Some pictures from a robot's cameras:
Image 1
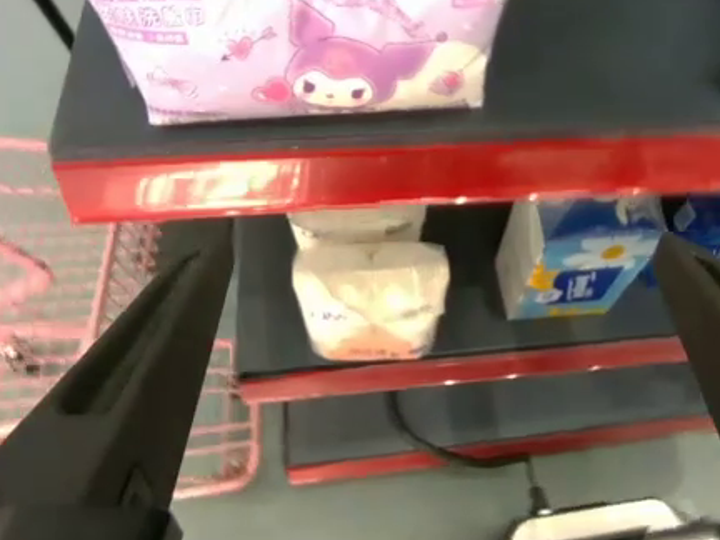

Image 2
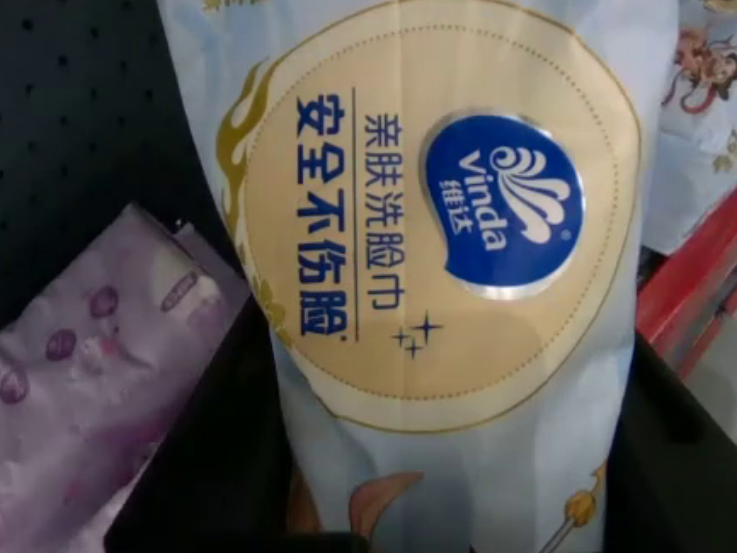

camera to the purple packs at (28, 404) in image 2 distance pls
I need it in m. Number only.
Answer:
0.285
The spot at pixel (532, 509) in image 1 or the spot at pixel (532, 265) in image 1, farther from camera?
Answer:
spot at pixel (532, 509) in image 1
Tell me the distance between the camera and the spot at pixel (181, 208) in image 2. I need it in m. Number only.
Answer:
0.431
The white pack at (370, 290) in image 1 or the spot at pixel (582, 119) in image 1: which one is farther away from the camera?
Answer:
white pack at (370, 290) in image 1
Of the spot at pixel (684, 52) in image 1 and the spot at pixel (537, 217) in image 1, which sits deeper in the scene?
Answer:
spot at pixel (537, 217) in image 1
